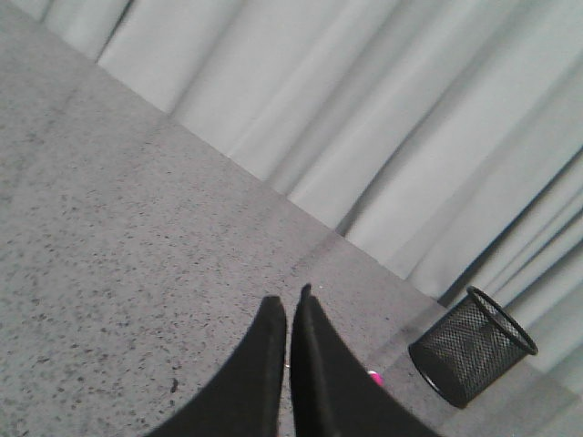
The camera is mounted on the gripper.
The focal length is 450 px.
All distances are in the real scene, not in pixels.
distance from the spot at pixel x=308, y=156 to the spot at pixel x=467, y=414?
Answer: approx. 367 mm
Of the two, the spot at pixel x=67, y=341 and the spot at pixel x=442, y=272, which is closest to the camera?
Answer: the spot at pixel x=67, y=341
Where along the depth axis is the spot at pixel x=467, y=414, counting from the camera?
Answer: approx. 465 mm
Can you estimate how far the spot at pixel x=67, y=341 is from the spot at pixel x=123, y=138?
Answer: approx. 258 mm
